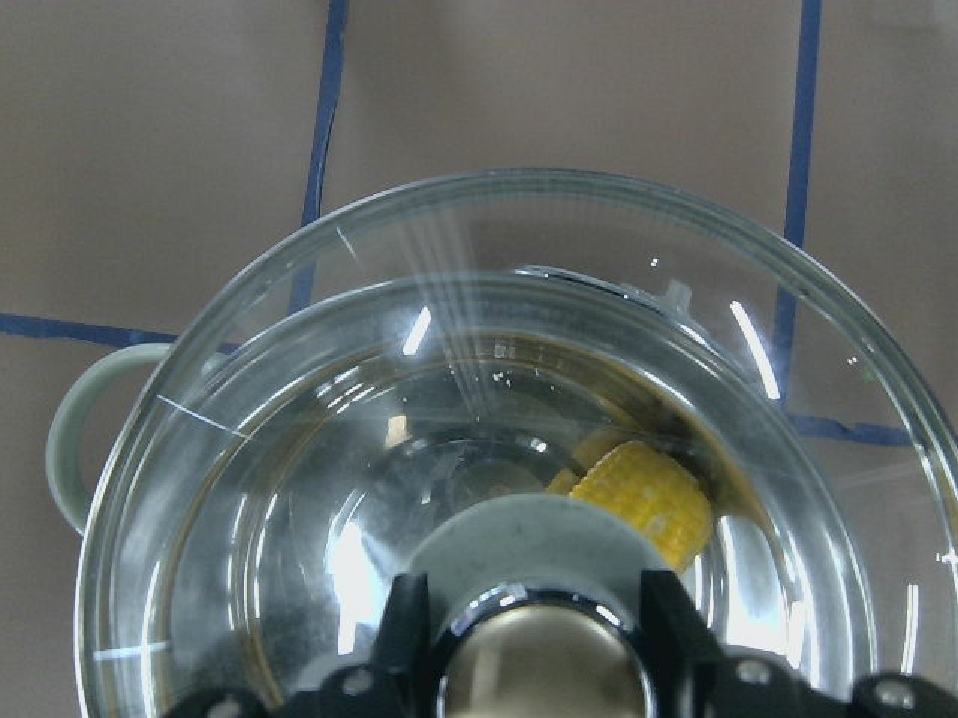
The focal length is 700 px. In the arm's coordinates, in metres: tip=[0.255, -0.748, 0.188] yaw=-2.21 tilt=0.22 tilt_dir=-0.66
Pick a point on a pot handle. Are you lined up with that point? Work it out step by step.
Pot handle: at (68, 489)
Going straight down, the gripper lands at: (533, 609)
Gap right in the picture ≈ -0.144 m
Gap up in the picture ≈ 0.026 m
Picture right, in the arm's axes = (cos(yaw), sin(yaw)) = (cos(-2.21), sin(-2.21)) = (-0.597, -0.803)
Picture up, in the arm's axes = (-sin(yaw), cos(yaw)) = (0.803, -0.597)
Move = gap right * picture right + gap up * picture up = -0.144 * (-0.597, -0.803) + 0.026 * (0.803, -0.597) = (0.107, 0.100) m
Goal = tip + move = (0.255, -0.748) + (0.107, 0.100) = (0.362, -0.648) m
Length of the move = sqrt(0.107^2 + 0.100^2) = 0.146 m
Lined up (within 0.02 m)? 0.146 >= 0.02, so no
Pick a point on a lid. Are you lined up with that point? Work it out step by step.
Lid: at (460, 343)
Going straight down, the gripper lands at: (533, 609)
Gap right in the picture ≈ -0.017 m
Gap up in the picture ≈ 0.072 m
Picture right, in the arm's axes = (cos(yaw), sin(yaw)) = (cos(-2.21), sin(-2.21)) = (-0.597, -0.803)
Picture up, in the arm's axes = (-sin(yaw), cos(yaw)) = (0.803, -0.597)
Move = gap right * picture right + gap up * picture up = -0.017 * (-0.597, -0.803) + 0.072 * (0.803, -0.597) = (0.068, -0.029) m
Goal = tip + move = (0.255, -0.748) + (0.068, -0.029) = (0.323, -0.777) m
Length of the move = sqrt(0.068^2 + (-0.029)^2) = 0.074 m
Lined up (within 0.02 m)? 0.074 >= 0.02, so no
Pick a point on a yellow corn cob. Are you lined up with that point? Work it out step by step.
Yellow corn cob: at (636, 482)
Going straight down, the gripper lands at: (533, 609)
Gap right in the picture ≈ 0.045 m
Gap up in the picture ≈ 0.022 m
Picture right, in the arm's axes = (cos(yaw), sin(yaw)) = (cos(-2.21), sin(-2.21)) = (-0.597, -0.803)
Picture up, in the arm's axes = (-sin(yaw), cos(yaw)) = (0.803, -0.597)
Move = gap right * picture right + gap up * picture up = 0.045 * (-0.597, -0.803) + 0.022 * (0.803, -0.597) = (-0.009, -0.049) m
Goal = tip + move = (0.255, -0.748) + (-0.009, -0.049) = (0.246, -0.797) m
Length of the move = sqrt((-0.009)^2 + (-0.049)^2) = 0.050 m
Lined up (within 0.02 m)? 0.050 >= 0.02, so no
